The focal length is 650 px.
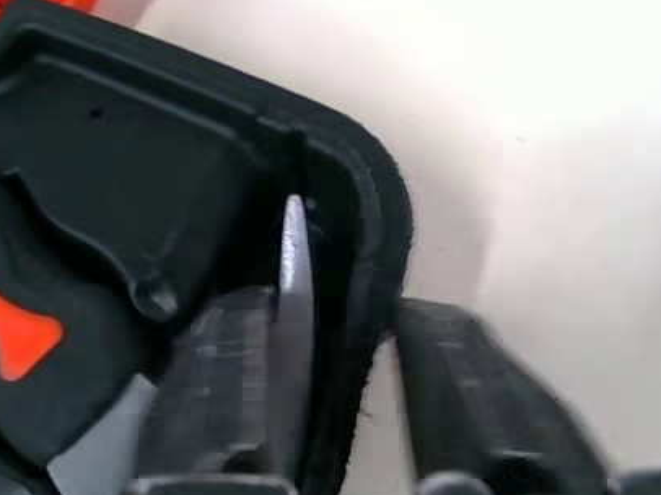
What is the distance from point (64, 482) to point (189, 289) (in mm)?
39

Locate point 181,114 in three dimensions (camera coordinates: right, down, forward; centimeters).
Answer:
(-3.0, -2.6, 12.8)

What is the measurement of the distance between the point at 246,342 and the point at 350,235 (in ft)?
0.120

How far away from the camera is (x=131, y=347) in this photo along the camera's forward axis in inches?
4.26

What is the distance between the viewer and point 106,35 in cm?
13.0

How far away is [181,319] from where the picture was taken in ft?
0.374

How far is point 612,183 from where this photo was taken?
5.23 inches

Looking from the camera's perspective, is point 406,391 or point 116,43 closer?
point 406,391

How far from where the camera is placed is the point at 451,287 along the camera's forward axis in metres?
0.127

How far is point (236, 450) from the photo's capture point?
0.226ft

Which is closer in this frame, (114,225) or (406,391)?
(406,391)

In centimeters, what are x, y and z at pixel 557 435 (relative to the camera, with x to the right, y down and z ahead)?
(2.5, 2.1, 7.2)

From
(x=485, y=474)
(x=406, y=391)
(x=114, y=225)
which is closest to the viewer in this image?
(x=485, y=474)

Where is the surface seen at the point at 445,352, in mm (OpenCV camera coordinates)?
(16, 15, 93)

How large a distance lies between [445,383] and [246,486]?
3.2cm

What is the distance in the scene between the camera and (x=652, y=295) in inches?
4.88

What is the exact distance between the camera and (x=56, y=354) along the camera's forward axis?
10.7 cm

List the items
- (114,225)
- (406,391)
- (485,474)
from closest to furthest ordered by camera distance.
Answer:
(485,474) < (406,391) < (114,225)

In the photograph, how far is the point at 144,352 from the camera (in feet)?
0.358

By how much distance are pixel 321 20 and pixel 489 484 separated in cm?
11.7

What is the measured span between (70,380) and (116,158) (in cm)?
4.5

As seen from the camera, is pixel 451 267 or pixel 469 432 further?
pixel 451 267
